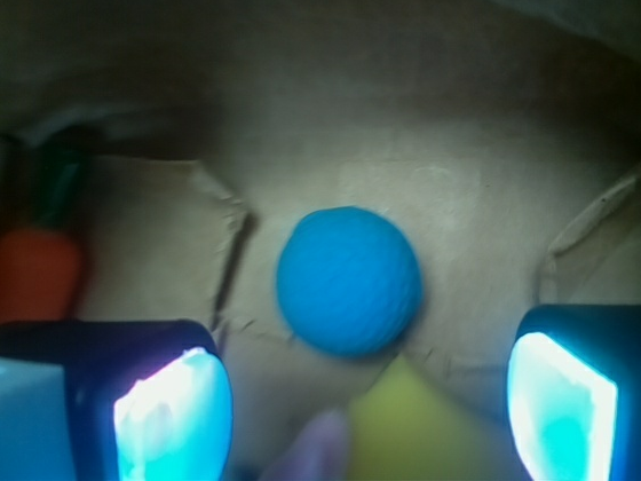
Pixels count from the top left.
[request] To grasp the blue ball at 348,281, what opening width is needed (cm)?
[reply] Roughly 4.0 centimeters.
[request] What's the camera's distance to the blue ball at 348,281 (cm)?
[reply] Close to 9.5 centimeters.
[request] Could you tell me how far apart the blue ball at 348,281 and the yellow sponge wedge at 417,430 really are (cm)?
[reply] The distance is about 4.0 centimeters.
